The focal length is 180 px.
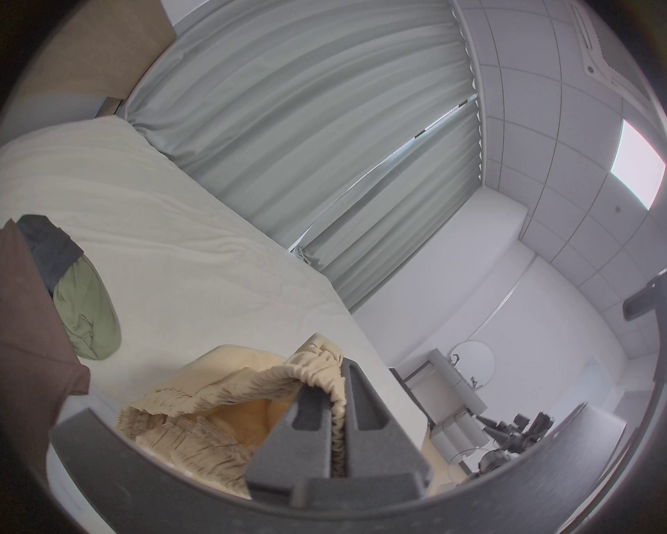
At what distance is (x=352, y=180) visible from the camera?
1.26 meters

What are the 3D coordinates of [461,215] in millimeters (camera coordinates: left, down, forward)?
(-1781, -722, 2123)

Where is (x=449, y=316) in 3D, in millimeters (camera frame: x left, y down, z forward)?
(-1522, 637, 2059)

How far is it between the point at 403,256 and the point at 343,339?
61.60 inches

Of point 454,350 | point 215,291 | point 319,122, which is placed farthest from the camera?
point 454,350

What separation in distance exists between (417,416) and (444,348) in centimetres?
171.4

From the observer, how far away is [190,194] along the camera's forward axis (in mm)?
641

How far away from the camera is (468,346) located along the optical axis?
6.505ft

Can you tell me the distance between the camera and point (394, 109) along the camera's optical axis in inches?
39.86

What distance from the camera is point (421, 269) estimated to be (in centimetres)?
215.8

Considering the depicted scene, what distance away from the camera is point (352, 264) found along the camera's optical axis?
73.67 inches

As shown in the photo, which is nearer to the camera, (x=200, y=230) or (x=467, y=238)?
(x=200, y=230)

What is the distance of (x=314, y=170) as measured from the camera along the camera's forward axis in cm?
109.0

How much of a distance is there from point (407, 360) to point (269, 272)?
2374mm

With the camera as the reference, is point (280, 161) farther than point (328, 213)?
No

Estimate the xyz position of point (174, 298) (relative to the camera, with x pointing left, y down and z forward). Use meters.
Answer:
(0.329, 0.065, 0.297)

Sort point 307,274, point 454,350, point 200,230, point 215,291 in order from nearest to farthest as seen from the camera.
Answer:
point 215,291 < point 200,230 < point 307,274 < point 454,350

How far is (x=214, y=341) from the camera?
1.031ft

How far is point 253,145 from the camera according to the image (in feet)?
2.75

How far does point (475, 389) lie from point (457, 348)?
25.21 inches

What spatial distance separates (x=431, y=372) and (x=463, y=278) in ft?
4.32

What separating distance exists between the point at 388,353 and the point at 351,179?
6.427 ft

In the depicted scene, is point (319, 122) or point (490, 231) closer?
point (319, 122)
